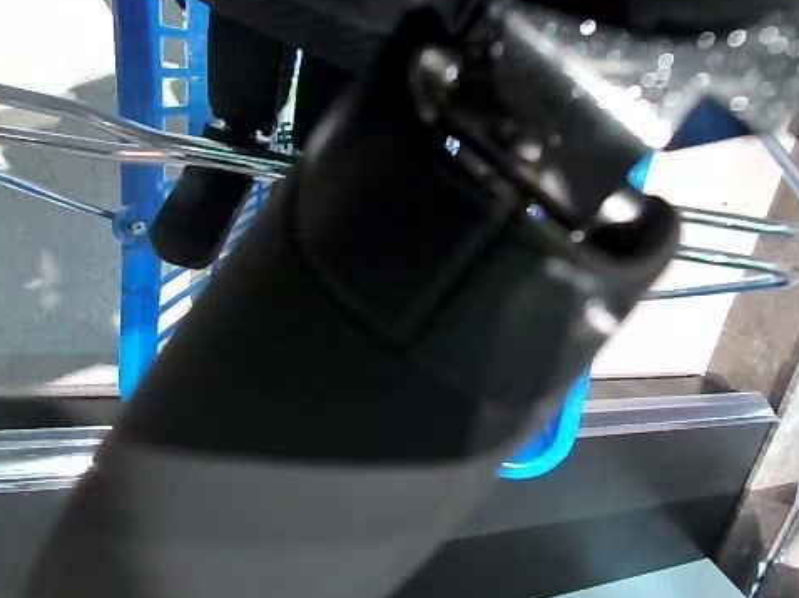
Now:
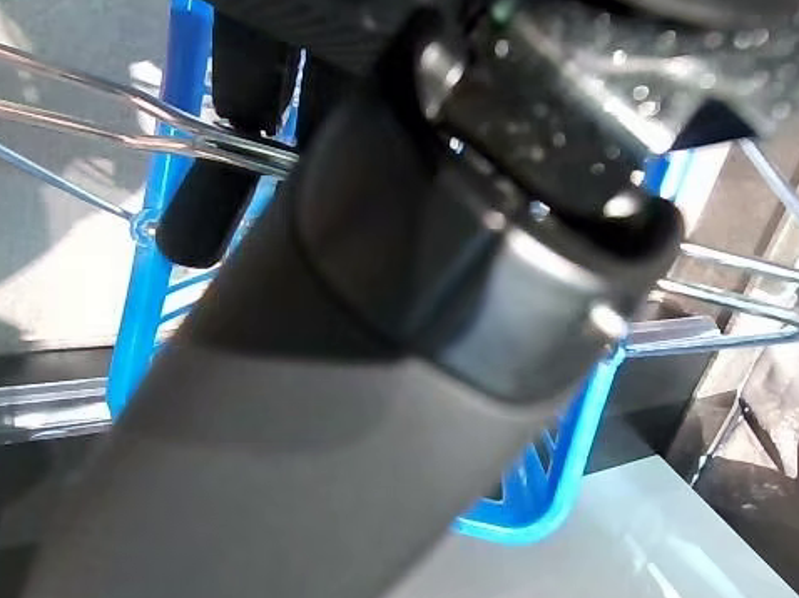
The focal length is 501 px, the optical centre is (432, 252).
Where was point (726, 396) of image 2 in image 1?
[785, 490]
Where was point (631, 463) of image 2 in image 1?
[675, 567]
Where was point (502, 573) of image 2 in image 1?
out of view
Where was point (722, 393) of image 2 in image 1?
[781, 485]
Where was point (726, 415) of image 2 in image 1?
[787, 512]
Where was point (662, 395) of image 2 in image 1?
[709, 484]
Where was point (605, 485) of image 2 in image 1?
[644, 590]
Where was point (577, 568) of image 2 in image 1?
out of view
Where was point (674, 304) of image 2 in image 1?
[719, 379]
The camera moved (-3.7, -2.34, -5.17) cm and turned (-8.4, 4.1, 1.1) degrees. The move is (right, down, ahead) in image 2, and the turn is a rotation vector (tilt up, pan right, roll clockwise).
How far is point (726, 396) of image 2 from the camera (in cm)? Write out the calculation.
In image 1: (785, 490)
Lens distortion: small
Without the rotation = (785, 490) rotated by (8.4, -4.1, -1.1) degrees = (720, 391)
Shift in x = 720 − 726 = -6 px, too small to triangulate
Depth by eye ≈ 104.0 cm
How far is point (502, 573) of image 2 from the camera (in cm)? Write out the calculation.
In image 1: out of view, so can't triangulate
Depth by eye ≈ 73.4 cm
